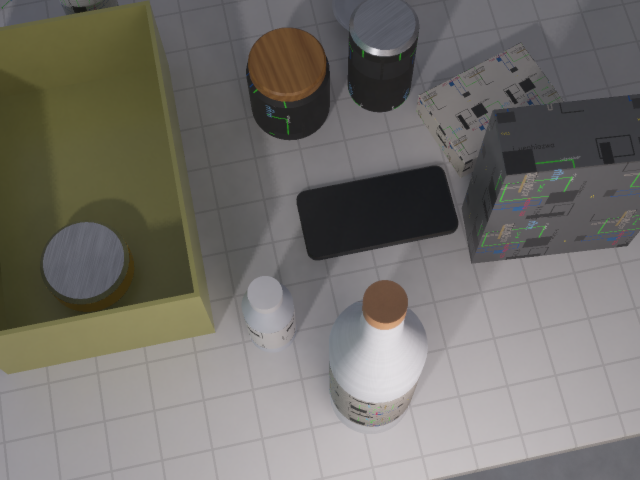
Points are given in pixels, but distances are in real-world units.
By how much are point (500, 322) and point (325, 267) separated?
177 millimetres

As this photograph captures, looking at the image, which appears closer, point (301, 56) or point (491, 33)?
point (301, 56)

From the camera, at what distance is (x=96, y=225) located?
973mm

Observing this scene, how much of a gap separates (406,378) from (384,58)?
330 mm

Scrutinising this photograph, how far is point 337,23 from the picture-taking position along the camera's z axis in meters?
1.09

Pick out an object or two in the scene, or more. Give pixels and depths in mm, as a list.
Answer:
- box (555, 180): 814 mm
- bottle (375, 359): 734 mm

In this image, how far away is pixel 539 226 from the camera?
2.998 feet

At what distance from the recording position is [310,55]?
0.97 m

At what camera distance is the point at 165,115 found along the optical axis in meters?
0.92

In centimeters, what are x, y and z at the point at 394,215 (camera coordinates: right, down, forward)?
(7.4, -2.4, 100.4)

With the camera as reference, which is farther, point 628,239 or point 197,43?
point 197,43

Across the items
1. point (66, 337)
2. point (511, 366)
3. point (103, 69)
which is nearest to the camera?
point (66, 337)

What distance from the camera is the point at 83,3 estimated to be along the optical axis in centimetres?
97.0

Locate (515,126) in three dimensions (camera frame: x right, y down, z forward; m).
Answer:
(0.156, -0.091, 0.809)

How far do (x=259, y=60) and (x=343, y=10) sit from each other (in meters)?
0.17

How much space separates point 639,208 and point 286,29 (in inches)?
14.54

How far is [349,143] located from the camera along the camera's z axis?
3.416 feet

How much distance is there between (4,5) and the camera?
1.10 m
